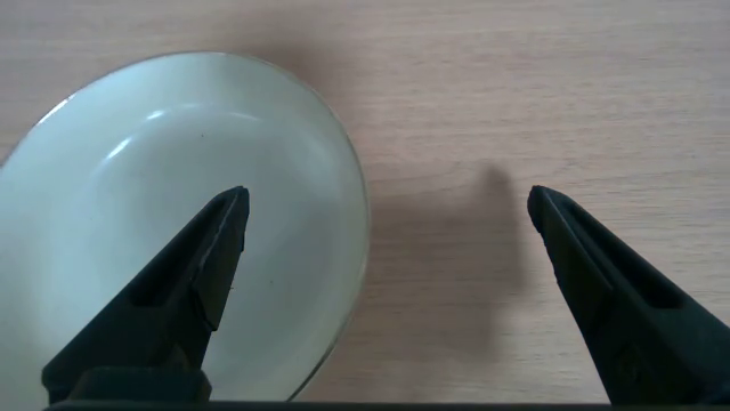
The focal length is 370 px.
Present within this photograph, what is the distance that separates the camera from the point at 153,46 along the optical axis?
19.1 cm

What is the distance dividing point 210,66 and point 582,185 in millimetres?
160

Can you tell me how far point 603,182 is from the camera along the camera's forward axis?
14.8 cm

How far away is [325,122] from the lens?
0.14m

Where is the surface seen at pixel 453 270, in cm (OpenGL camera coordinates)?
(3.4, -2.5, -14.0)

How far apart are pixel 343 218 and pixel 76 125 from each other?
0.12 m

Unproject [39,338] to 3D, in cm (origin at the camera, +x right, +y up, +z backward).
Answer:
(-12.4, -5.2, -14.2)

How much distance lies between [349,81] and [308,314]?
105 millimetres

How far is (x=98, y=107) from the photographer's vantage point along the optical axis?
156 mm

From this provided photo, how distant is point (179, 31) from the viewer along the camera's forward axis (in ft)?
0.64

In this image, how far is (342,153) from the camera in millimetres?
142

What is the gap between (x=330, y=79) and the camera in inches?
6.88

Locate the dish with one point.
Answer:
(171,228)

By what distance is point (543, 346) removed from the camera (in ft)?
0.42

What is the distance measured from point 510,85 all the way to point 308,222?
0.356 feet
